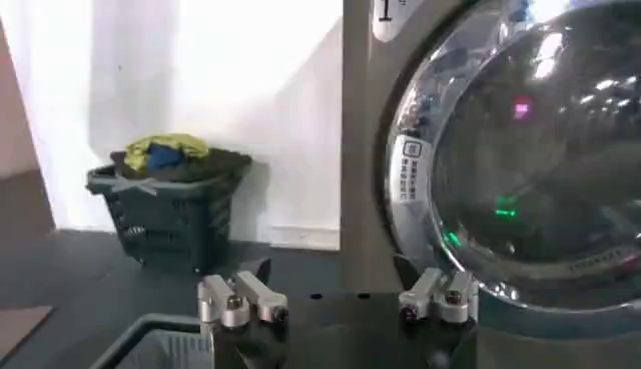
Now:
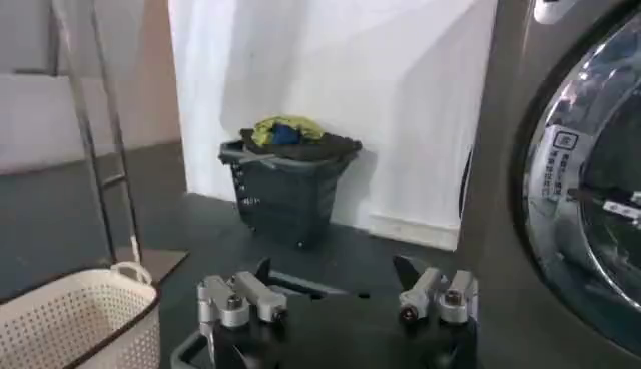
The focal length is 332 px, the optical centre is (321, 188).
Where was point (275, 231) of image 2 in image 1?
[167, 260]
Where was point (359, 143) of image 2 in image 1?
[247, 157]
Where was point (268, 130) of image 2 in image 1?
[144, 152]
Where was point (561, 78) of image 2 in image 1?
[402, 91]
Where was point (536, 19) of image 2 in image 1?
[376, 37]
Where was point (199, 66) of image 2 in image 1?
[52, 82]
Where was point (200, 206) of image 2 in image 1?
[74, 244]
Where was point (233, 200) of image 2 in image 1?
[114, 231]
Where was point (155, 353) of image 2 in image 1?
out of view
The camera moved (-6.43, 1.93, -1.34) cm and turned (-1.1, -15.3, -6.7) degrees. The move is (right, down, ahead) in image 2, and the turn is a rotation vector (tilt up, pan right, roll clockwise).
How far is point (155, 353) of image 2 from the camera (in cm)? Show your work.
In image 1: out of view, so can't triangulate
Depth ~ 66.3 cm
